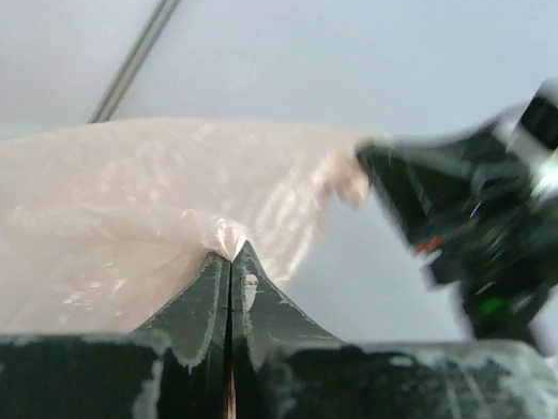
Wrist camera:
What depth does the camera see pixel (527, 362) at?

roughly 3.5 cm

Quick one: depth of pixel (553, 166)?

roughly 35.4 cm

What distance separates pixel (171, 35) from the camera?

roughly 92.9 cm

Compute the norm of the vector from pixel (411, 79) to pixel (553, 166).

roughly 44.8 cm

